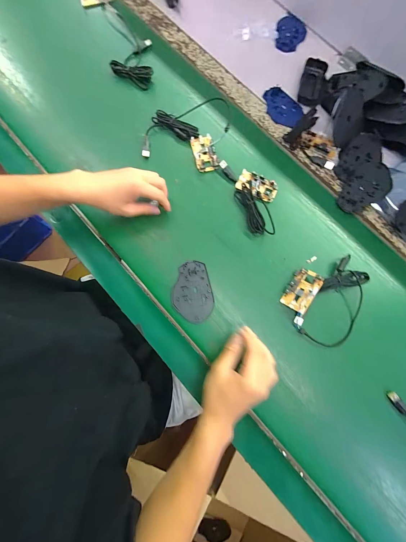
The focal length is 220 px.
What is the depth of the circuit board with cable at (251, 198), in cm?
43.4
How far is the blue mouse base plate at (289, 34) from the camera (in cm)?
54.2
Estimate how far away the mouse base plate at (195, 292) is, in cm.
40.3
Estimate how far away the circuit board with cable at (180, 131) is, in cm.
45.2
